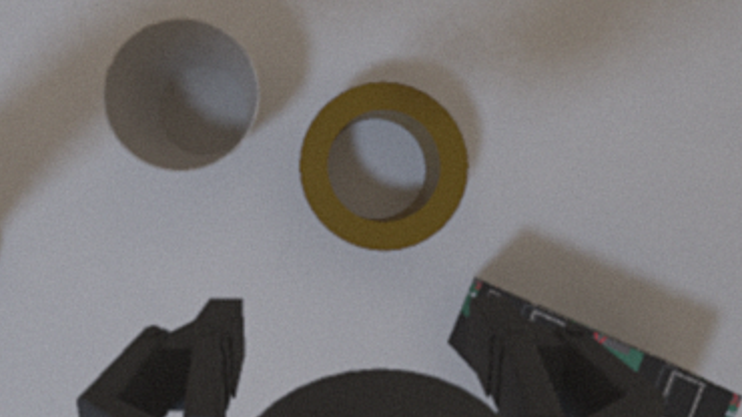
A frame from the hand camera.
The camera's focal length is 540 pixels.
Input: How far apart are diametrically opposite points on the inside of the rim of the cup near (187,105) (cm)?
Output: 10 centimetres.
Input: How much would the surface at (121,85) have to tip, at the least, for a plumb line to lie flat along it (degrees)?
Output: 10 deg.
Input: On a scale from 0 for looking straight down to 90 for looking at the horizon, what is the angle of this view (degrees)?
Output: 7 deg.
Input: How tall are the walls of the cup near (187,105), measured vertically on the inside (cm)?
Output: 7 centimetres.
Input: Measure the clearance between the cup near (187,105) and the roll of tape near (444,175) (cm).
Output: 3 centimetres.
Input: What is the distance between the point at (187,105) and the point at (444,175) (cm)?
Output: 20 centimetres.
